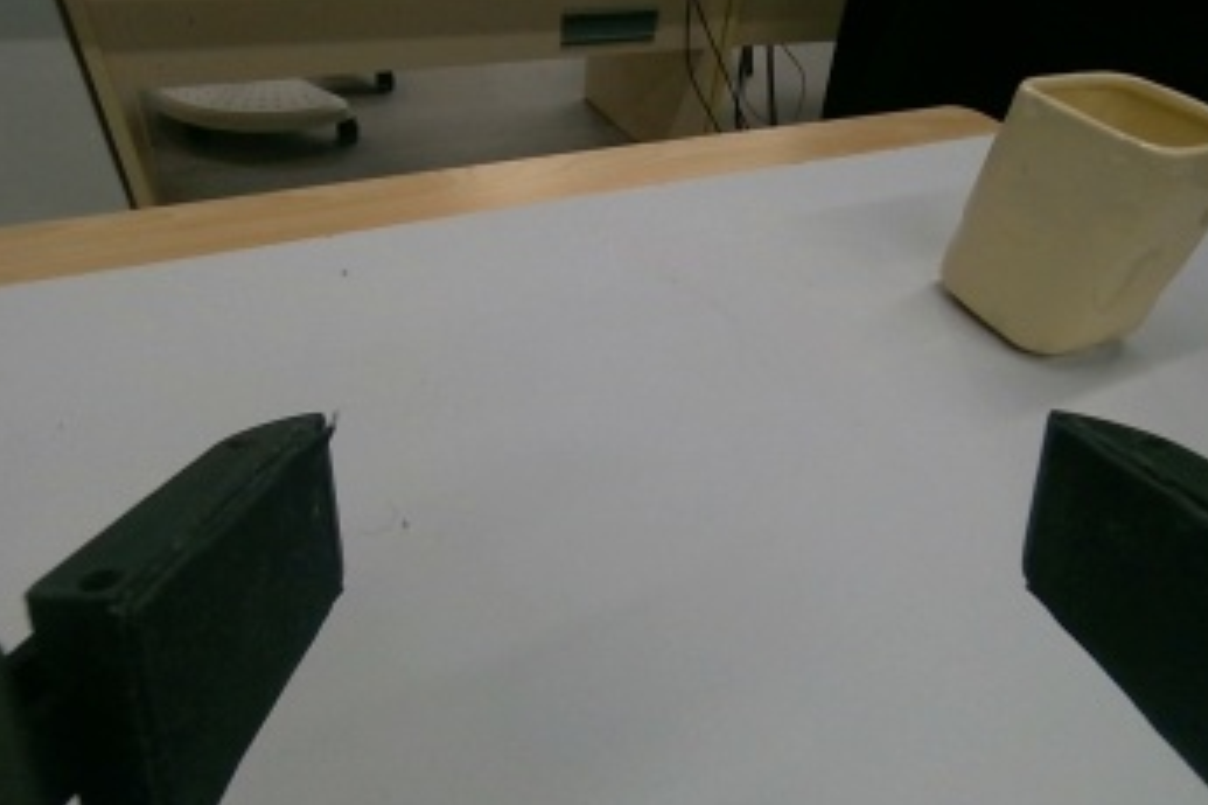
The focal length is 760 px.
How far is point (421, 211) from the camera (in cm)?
45.0
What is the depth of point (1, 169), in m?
1.120
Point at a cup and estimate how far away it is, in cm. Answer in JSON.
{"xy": [1097, 208], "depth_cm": 31.1}
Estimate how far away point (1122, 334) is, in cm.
37.3
